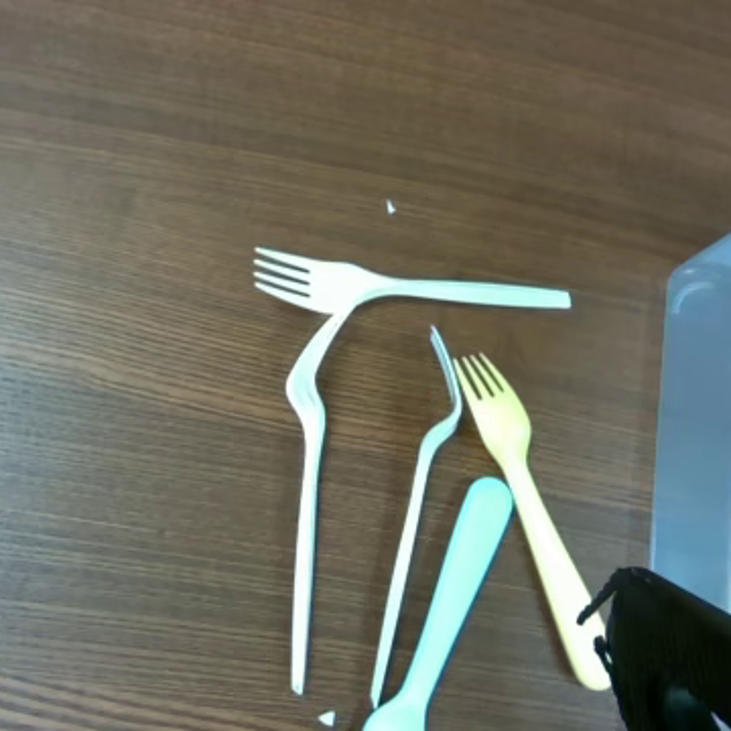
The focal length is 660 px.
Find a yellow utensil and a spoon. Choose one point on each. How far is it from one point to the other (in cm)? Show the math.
Yellow utensil: at (498, 413), depth ≈ 31.5 cm
Spoon: at (490, 506), depth ≈ 30.5 cm
Gap across the image ≈ 4.3 cm
Depth gap = 31.5 - 30.5 = 1.0 cm
Straight-line distance = √(gap across the image² + depth gap²) = √(4.3² + 1.0²) = 4.4 cm
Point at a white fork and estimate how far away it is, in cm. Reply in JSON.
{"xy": [327, 287], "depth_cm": 32.4}
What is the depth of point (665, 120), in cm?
38.4
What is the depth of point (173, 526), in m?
0.286
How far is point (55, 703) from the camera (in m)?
0.262
